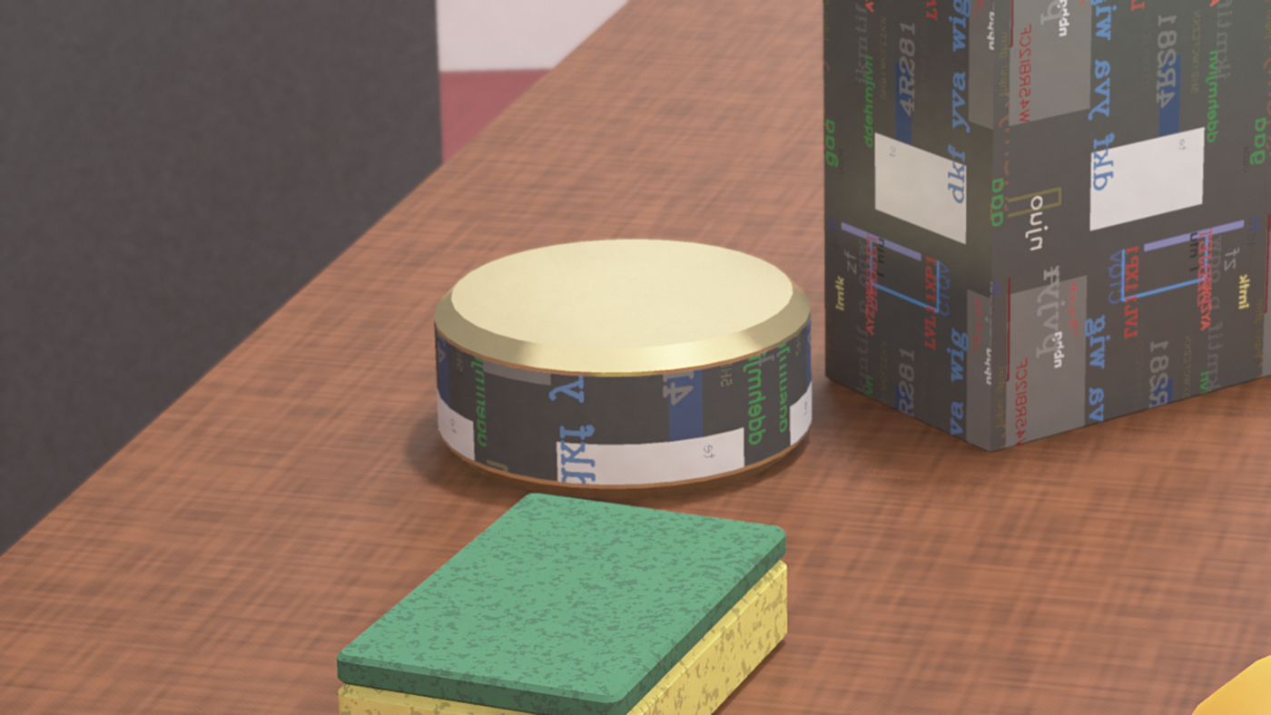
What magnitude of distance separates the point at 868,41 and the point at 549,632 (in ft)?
0.689

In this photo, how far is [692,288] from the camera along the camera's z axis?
0.887m

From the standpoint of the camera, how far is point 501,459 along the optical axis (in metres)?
0.865

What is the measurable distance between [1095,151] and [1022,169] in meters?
0.021

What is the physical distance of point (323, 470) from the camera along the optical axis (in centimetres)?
88.2

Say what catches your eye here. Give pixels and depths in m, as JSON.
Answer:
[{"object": "can", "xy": [624, 367], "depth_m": 0.848}]

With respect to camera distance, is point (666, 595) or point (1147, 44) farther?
point (1147, 44)

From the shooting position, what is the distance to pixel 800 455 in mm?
884

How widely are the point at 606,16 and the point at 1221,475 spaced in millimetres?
2832

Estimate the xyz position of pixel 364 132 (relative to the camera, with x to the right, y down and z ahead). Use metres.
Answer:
(-0.117, -0.098, 1.702)

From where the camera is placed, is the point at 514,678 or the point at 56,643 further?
the point at 56,643

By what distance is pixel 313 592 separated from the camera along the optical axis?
0.816 meters

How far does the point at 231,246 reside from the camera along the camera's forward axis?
1560 millimetres

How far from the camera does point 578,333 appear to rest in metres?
0.860

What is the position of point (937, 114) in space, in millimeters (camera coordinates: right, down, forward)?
(67, -54, 873)

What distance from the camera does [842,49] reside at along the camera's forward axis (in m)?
0.898

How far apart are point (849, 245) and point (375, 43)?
0.819m

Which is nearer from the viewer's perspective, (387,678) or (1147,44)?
(387,678)
